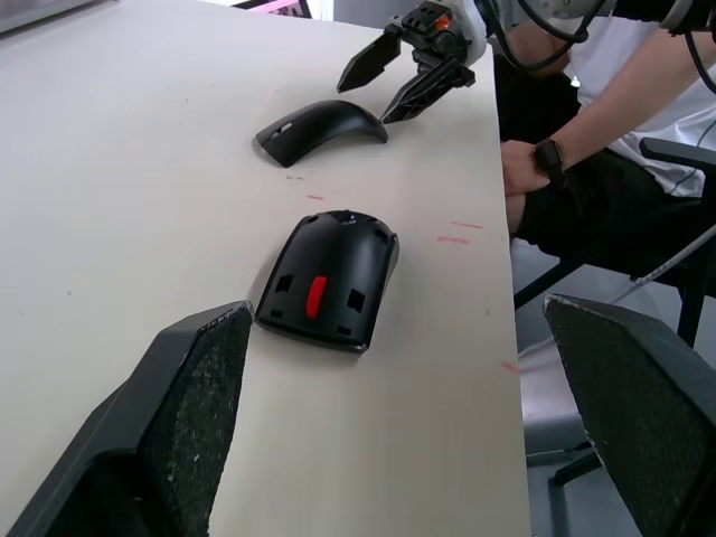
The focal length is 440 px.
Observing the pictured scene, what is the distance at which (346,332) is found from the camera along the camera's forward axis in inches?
8.01

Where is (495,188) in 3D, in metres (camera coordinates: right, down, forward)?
(0.101, -0.062, 0.327)

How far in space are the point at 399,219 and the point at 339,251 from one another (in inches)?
3.19

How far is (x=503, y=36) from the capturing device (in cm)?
35.5

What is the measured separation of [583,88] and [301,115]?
2.620 ft

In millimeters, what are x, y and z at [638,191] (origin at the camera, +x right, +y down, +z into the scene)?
(523, -150, 812)

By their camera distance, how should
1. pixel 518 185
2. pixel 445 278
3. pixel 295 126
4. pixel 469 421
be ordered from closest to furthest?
pixel 469 421 < pixel 445 278 < pixel 295 126 < pixel 518 185

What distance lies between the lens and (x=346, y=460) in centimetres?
17.0

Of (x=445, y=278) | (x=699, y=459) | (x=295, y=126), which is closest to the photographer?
(x=699, y=459)

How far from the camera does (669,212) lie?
827 millimetres

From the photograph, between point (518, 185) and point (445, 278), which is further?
point (518, 185)

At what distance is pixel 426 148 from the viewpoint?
36.7cm

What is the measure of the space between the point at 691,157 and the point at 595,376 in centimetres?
91.2

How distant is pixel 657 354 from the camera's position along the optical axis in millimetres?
68

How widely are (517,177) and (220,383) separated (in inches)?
31.26

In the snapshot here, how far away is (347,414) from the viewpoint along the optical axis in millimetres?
185

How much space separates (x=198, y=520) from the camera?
0.07 metres

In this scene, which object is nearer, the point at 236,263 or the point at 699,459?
the point at 699,459

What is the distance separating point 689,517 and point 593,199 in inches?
34.20

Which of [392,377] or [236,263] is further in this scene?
[236,263]

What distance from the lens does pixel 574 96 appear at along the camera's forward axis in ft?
3.08

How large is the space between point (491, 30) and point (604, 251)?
2.200ft

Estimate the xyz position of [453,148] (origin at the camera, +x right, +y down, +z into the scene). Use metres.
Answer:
(0.079, -0.104, 0.369)
